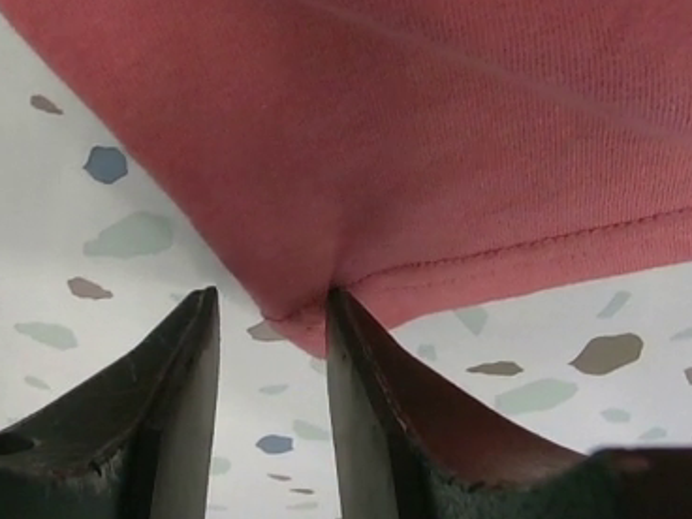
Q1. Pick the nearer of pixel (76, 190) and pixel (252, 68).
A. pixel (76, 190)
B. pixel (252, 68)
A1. B. pixel (252, 68)

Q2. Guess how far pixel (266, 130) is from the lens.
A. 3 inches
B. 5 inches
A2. B. 5 inches

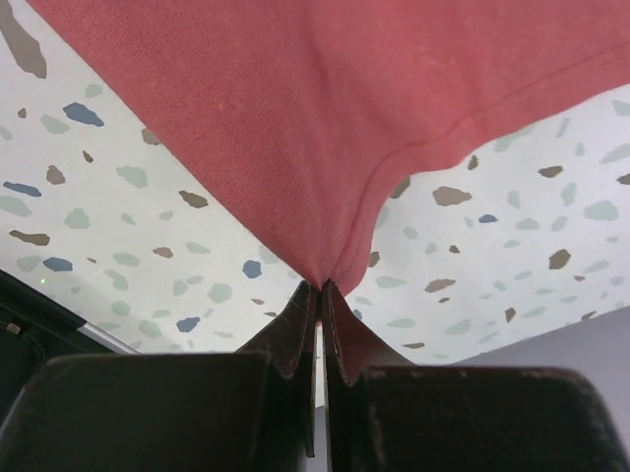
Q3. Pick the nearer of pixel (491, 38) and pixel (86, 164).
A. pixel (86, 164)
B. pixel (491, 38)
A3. B. pixel (491, 38)

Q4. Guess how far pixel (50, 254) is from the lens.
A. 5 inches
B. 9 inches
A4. B. 9 inches

